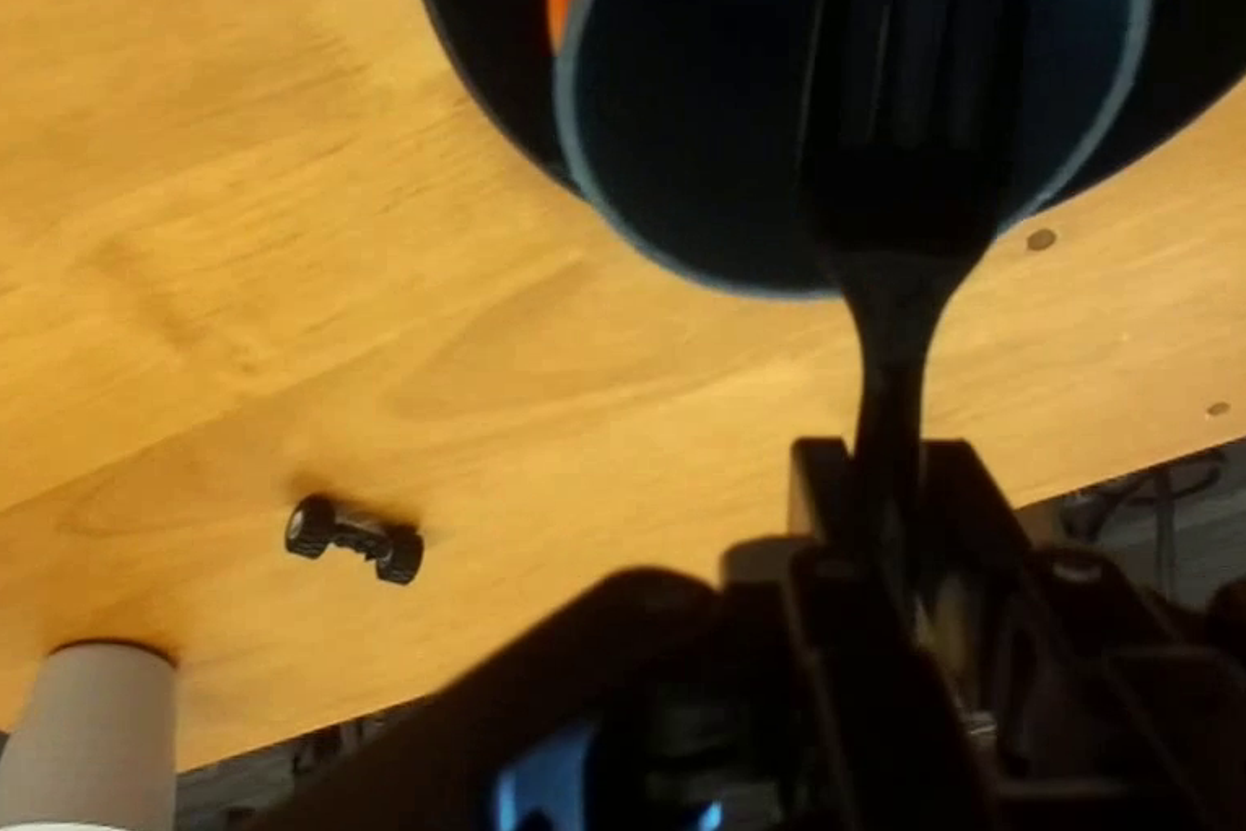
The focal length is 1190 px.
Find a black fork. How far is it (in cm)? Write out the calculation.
Location: (900, 173)
Edge pixels: (802, 195), (1008, 211)
Apparent size = sqrt((1008 - 802)^2 + (211 - 195)^2) = 207 px
Real size: about 2.7 cm
Distance = focal length * real size / apparent size = 1190 * 2.7 / 207 = 15.5 cm
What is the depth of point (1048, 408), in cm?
43.7
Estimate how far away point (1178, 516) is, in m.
1.90
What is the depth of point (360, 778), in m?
0.09
